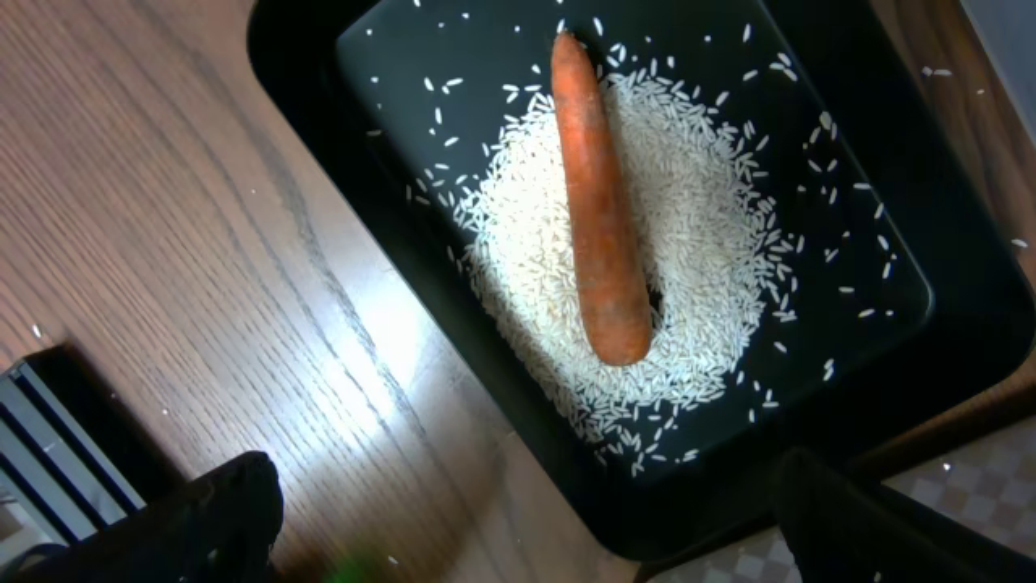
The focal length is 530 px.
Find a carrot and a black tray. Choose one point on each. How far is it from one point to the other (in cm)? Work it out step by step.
Carrot: at (609, 274), depth ≈ 20.9 cm
Black tray: at (959, 297), depth ≈ 21.4 cm
Gap across the image ≈ 14.5 cm
Depth gap = 21.4 - 20.9 = 0.5 cm
Distance = √(gap across the image² + depth gap²) = √(14.5² + 0.5²) = 14.5 cm
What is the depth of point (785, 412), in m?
0.240
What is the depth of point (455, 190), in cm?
23.2
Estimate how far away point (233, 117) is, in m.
0.237
